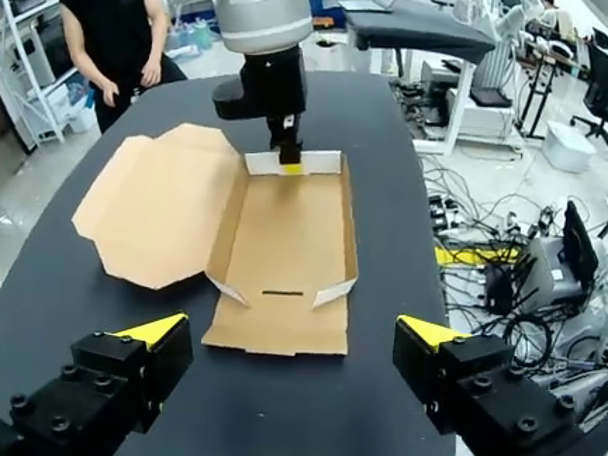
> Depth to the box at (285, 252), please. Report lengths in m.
Approx. 0.344 m.
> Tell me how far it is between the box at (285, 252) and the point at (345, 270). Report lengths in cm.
Approx. 7.3 cm.
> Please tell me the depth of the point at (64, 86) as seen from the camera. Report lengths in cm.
Approx. 193.7 cm.
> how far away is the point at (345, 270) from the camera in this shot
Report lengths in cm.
Approx. 32.4 cm.
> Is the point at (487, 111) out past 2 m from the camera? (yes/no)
No.
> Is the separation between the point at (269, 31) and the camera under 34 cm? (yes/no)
Yes.
